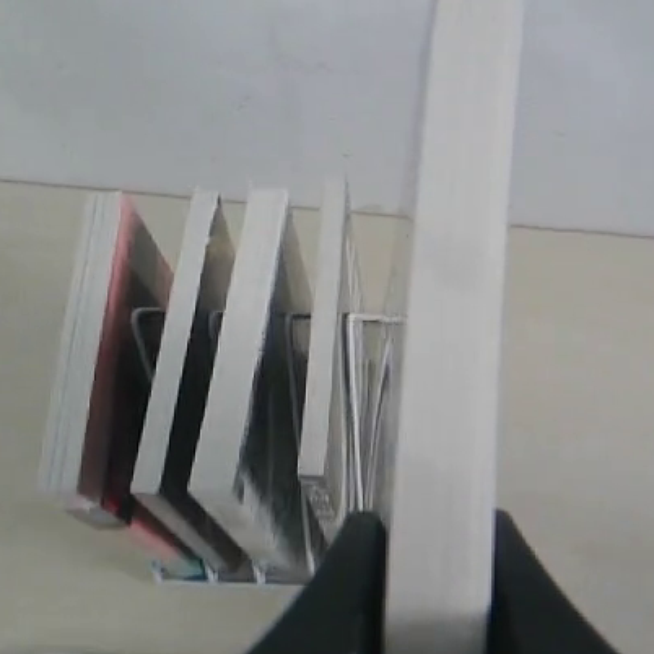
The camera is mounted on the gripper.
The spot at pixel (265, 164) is 51 millimetres above the table.
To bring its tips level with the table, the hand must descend 389 millimetres.
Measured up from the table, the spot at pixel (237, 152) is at 63 millimetres.
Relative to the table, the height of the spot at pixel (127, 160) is 42 millimetres.
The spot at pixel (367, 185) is 36 millimetres above the table.
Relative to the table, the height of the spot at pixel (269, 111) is 107 millimetres.
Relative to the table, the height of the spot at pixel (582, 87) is 149 millimetres.
